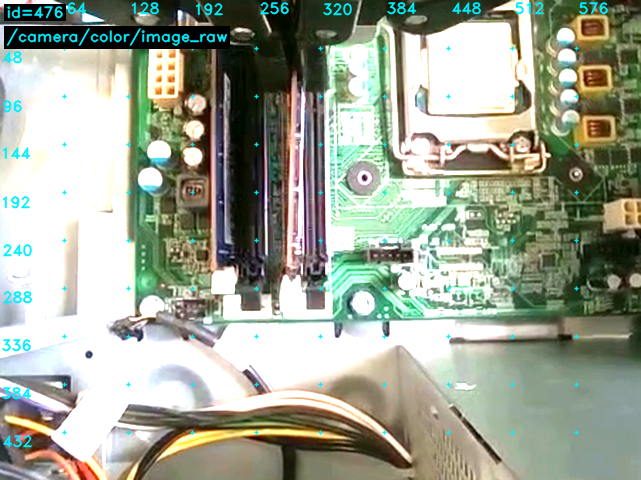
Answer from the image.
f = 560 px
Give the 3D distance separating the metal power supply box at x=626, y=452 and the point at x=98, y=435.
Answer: 14.3 cm
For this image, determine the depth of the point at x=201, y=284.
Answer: 19.7 cm
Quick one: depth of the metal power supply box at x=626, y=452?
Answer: 7.8 cm
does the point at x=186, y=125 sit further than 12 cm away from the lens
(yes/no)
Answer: yes
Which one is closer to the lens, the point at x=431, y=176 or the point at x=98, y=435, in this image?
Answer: the point at x=98, y=435
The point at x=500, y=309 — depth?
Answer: 19.3 cm
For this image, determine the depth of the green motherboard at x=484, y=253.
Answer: 19.4 cm
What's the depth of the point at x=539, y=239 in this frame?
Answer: 19.3 cm
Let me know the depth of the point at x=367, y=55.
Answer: 19.8 cm
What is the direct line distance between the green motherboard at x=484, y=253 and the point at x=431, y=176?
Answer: 3.2 cm
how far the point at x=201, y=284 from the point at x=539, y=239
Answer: 11.9 cm
